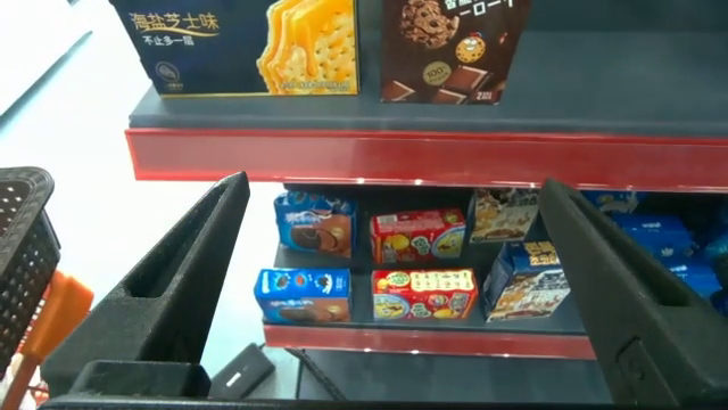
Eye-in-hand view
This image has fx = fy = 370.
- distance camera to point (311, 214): 60 cm
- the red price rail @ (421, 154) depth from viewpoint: 27 cm
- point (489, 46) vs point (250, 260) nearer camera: Point (489, 46)
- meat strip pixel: Not in this picture
